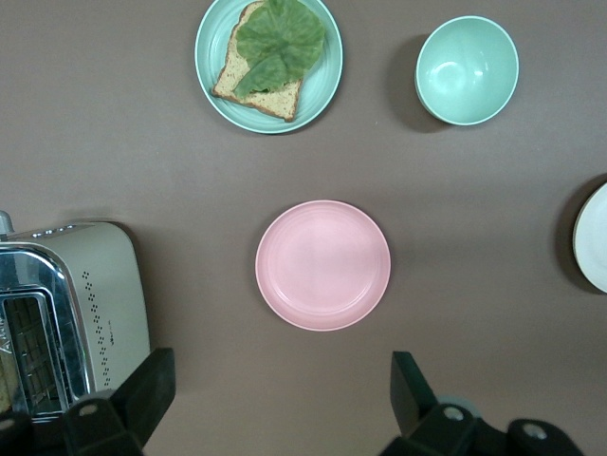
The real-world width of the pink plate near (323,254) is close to 0.20m.
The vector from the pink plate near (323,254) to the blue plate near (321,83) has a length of 0.24m.
